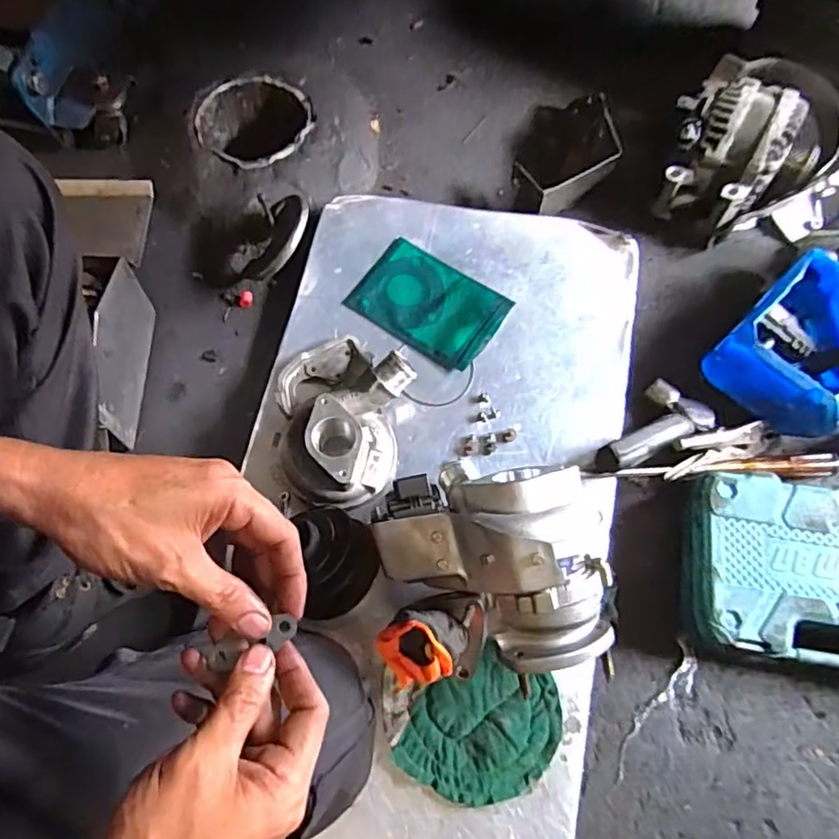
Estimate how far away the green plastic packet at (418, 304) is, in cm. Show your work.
Endpoints: (370, 268), (488, 343)
Actual size ~ 18.2 cm
Apparent size = sqrt((488 - 370)**2 + (343 - 268)**2) = 140 px
Focal length ~ 620 px
Depth = focal length * actual size / apparent size = 620 * 18.2 / 140 = 80.6 cm
